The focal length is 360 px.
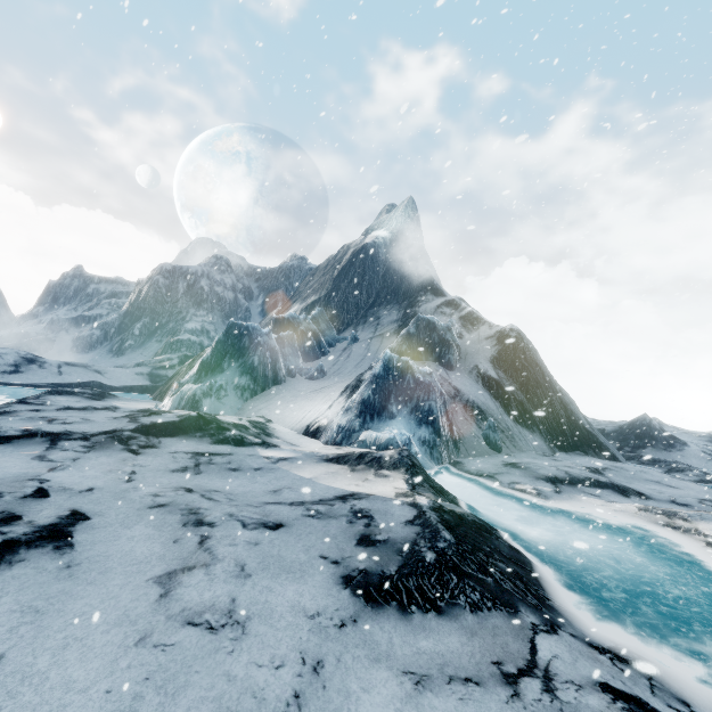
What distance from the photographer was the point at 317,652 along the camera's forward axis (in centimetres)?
479

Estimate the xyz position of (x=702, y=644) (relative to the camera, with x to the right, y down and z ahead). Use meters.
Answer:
(6.43, 5.34, 6.80)

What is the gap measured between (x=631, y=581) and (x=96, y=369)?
49.4m

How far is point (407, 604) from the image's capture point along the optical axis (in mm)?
6055

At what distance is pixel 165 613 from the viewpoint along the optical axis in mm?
5067

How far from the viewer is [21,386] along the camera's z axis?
100.0ft

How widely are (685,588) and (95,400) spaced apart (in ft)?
102

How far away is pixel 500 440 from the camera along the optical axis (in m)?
23.9

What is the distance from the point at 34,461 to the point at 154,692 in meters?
9.68

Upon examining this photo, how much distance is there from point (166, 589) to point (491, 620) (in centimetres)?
518

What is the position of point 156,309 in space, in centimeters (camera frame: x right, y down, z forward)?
(-3666, -865, 6697)

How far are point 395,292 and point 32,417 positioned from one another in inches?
1498

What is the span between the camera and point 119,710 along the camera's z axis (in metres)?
3.69

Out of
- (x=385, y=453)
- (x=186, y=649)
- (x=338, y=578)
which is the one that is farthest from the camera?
(x=385, y=453)

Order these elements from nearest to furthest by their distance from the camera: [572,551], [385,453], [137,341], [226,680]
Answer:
1. [226,680]
2. [572,551]
3. [385,453]
4. [137,341]

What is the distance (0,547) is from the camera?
593 centimetres

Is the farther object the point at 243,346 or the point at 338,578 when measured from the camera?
the point at 243,346

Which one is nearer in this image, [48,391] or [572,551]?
[572,551]

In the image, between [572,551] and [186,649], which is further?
[572,551]

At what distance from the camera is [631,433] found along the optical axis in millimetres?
37299

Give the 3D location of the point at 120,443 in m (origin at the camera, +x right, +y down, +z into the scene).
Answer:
(-8.30, 3.08, 12.84)

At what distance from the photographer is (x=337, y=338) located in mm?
40425

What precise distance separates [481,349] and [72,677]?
32789 mm
